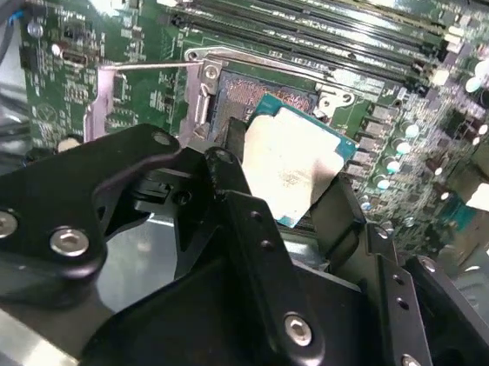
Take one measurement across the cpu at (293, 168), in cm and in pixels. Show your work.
Actual size ≈ 4.2 cm
Edge pixels: (244, 138), (326, 188)
Size in pixels = √((326 − 244)² + (188 − 138)²) = 96 px
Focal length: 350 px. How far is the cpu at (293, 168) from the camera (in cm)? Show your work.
Distance = focal length × actual size / size in pixels = 350 × 4.2 / 96 = 15.3 cm
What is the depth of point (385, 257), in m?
0.10
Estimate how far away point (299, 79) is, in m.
0.20
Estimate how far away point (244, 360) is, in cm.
6.0
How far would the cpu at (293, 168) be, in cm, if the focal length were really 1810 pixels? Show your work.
Distance = focal length × actual size / size in pixels = 1810 × 4.2 / 96 = 79.2 cm
